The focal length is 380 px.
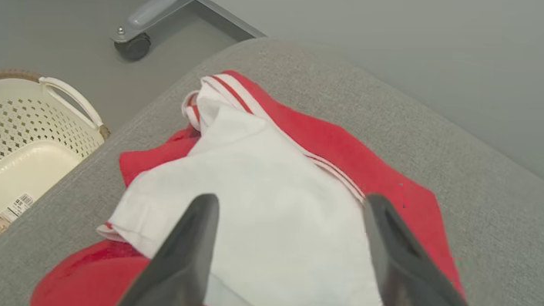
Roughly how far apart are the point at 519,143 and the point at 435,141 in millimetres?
369

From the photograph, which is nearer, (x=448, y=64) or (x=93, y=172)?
(x=93, y=172)

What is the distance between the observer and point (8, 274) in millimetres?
234

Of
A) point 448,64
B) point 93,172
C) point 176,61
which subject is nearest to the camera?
point 93,172

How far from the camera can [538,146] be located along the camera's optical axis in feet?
1.829

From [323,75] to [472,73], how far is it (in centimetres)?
36.5

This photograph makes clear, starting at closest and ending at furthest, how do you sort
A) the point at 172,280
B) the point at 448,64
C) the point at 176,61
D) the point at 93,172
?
the point at 172,280 < the point at 93,172 < the point at 448,64 < the point at 176,61

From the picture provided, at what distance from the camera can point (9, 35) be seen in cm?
86.2

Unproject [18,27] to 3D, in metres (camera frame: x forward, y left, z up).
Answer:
(0.880, 0.555, 0.276)

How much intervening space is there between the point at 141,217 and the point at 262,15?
0.682 metres

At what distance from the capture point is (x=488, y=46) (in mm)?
545

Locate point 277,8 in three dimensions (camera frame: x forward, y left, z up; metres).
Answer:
(0.766, -0.013, 0.286)

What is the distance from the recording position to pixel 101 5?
925 mm

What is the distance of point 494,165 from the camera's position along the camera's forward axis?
0.311 meters

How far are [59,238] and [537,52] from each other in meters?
0.607

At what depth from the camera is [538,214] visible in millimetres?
285

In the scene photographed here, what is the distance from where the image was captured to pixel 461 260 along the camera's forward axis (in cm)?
25.2

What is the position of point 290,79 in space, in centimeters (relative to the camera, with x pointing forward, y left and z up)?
(34.8, -1.8, 6.7)

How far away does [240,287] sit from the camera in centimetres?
15.1

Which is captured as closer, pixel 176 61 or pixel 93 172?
pixel 93 172

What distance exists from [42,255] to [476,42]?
0.598 metres

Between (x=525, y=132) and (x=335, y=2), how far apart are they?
386 mm
